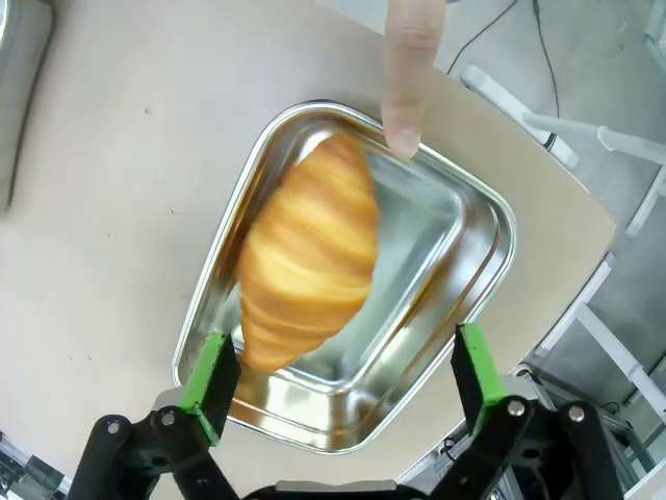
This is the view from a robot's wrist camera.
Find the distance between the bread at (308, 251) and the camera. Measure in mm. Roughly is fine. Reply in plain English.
Measured from the camera, the bread at (308, 251) is 163 mm away.

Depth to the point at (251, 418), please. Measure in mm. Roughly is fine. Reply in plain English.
The point at (251, 418) appears at a camera distance of 213 mm.

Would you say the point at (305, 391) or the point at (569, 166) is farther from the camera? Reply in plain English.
Seen from the camera, of the point at (305, 391) and the point at (569, 166) the further one is the point at (569, 166).

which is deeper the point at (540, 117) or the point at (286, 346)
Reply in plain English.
Of the point at (540, 117) and the point at (286, 346), the more distant from the viewpoint is the point at (540, 117).

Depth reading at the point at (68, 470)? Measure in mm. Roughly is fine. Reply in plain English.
The z-distance from the camera to the point at (68, 470) is 347 mm.

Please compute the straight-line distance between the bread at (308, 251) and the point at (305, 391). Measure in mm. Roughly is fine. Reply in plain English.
As the crow flies, the bread at (308, 251) to the point at (305, 391) is 131 mm.

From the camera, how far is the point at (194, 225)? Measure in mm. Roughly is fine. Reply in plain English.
From the lens, the point at (194, 225) is about 215 mm away.

